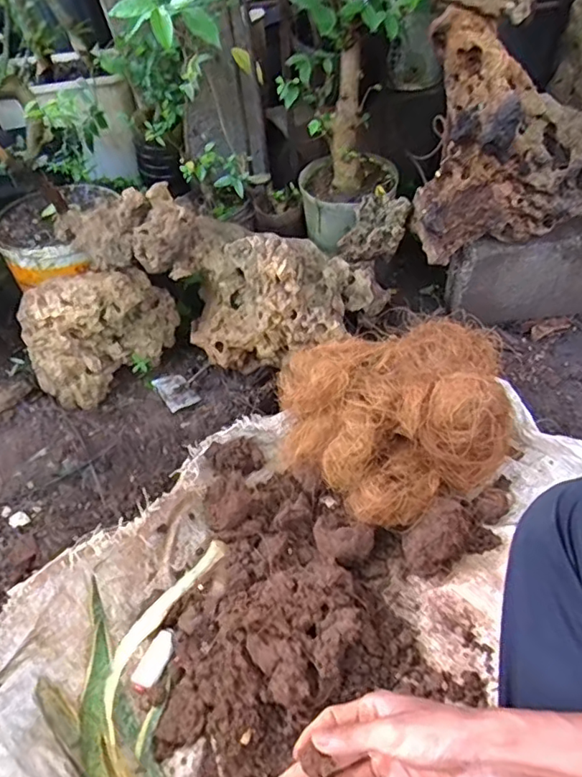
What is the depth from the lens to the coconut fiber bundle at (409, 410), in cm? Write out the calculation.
Edge pixels: (281, 410), (512, 411)
Actual span parallel to the image plane ≈ 27.9 cm
Apparent span = √((512 - 281)² + (411 - 410)²) = 231 px
Focal length ≈ 550 px
Depth = focal length · actual span / apparent span = 550 · 27.9 / 231 = 66.4 cm
